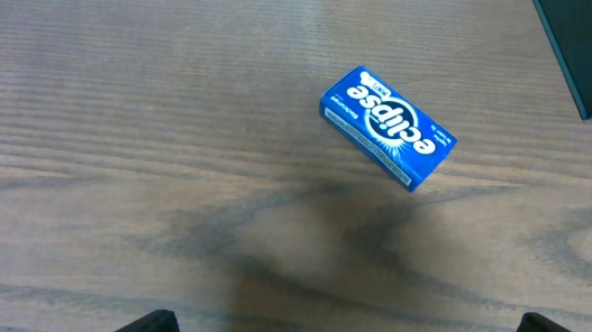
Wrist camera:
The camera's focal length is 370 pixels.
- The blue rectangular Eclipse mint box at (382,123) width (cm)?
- Somewhere near 3.8 centimeters.
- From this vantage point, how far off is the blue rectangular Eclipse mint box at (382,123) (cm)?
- The depth is 20.9 centimeters.
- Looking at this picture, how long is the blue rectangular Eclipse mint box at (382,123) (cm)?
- 7.6 centimeters.
